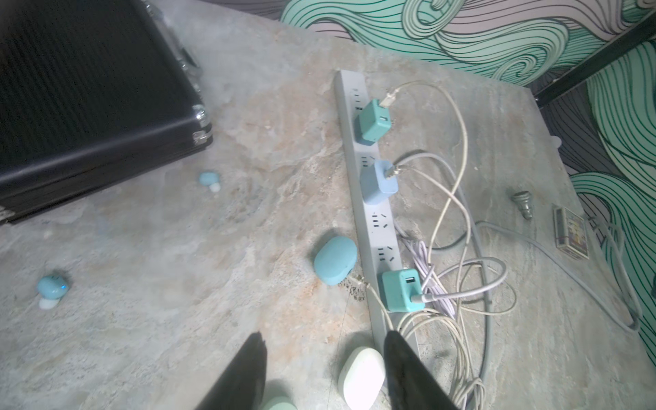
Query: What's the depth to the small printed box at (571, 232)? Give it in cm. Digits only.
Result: 46.4
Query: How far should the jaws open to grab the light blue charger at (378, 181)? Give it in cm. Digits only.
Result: 4.7
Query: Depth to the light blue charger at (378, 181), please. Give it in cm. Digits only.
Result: 28.3
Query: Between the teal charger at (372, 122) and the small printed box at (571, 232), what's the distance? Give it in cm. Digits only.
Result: 48.9
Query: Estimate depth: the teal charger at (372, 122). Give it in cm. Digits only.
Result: 30.6
